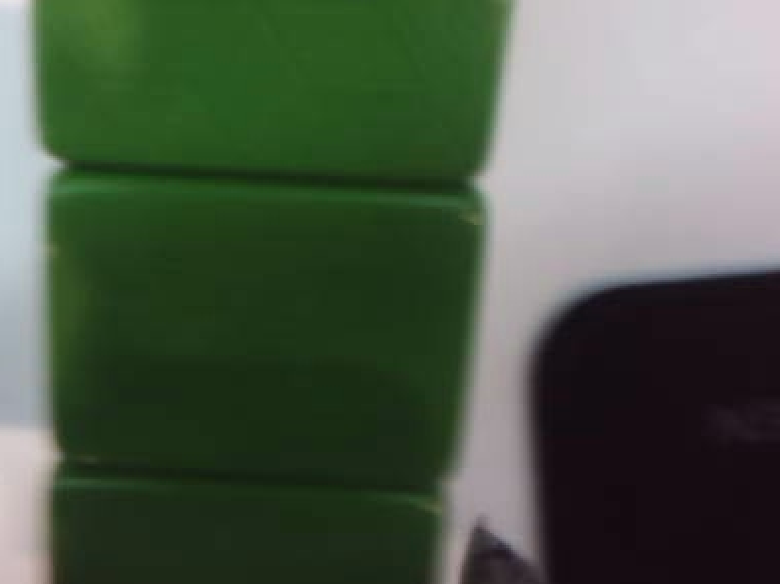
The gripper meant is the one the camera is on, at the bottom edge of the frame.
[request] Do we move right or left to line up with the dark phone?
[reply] right
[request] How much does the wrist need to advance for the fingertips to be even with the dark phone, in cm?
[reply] 3.9
